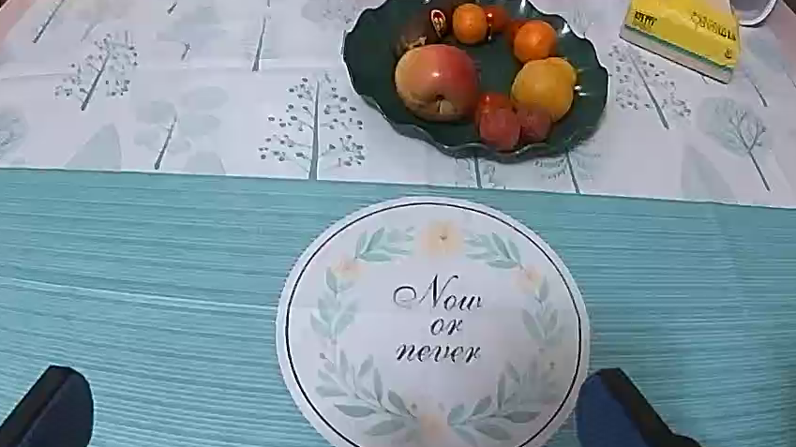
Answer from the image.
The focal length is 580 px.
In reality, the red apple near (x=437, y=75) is 6.5 cm wide.
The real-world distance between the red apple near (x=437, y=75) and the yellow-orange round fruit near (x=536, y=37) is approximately 13.1 cm.
